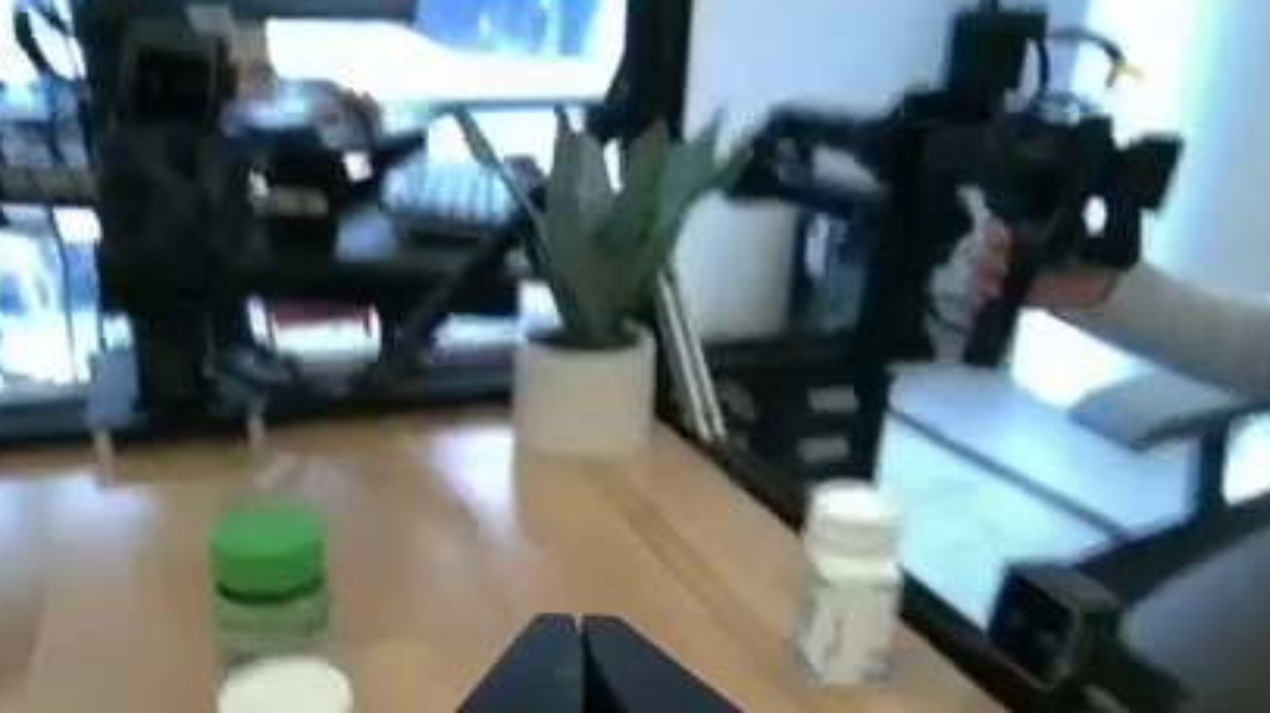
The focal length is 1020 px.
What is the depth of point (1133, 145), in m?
0.621
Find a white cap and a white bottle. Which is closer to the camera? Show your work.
White cap: at (286, 695), depth: about 35.2 cm
White bottle: at (849, 536), depth: about 44.2 cm
Depths: 35.2 < 44.2
Closer to the camera: white cap
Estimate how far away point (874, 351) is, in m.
0.865
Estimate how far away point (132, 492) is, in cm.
63.0
